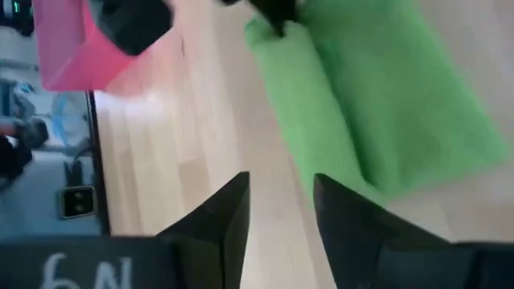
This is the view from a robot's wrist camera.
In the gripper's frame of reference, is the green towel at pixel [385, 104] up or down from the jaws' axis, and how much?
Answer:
2.1 centimetres up
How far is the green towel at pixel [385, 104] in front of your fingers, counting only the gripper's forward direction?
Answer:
7.0 centimetres
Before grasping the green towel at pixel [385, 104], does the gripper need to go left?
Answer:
no
